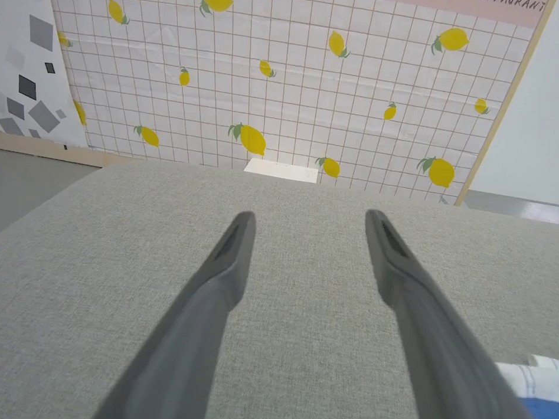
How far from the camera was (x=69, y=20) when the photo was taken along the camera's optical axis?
2.608ft

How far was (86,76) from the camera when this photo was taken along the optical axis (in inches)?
34.76

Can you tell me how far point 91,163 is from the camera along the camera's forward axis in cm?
106.9

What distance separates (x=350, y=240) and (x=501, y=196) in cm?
108.9

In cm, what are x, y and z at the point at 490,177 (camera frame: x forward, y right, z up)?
(102.2, 78.4, 11.8)

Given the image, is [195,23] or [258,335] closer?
[258,335]

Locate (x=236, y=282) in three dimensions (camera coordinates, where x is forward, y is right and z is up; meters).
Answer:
(0.090, -0.013, -0.022)

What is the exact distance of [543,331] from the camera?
22.0 cm

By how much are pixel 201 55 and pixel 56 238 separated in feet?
2.225

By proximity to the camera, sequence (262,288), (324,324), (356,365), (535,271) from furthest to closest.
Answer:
(535,271), (262,288), (324,324), (356,365)

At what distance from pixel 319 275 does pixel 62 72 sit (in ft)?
3.437

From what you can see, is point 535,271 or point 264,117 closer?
point 535,271

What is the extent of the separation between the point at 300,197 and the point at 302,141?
54.8cm

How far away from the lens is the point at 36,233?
0.963 feet

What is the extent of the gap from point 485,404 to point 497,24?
2.933 ft

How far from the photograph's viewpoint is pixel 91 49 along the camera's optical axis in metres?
0.834

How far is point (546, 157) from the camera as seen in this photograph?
94.3 cm

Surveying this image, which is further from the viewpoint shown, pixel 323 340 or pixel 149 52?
pixel 149 52

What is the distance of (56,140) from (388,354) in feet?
4.107

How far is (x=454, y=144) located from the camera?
80.2cm

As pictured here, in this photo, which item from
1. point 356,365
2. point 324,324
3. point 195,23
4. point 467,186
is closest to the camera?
point 356,365

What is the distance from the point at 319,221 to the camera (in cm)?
32.7

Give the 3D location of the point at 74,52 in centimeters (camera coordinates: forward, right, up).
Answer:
(84.5, -59.8, 45.8)
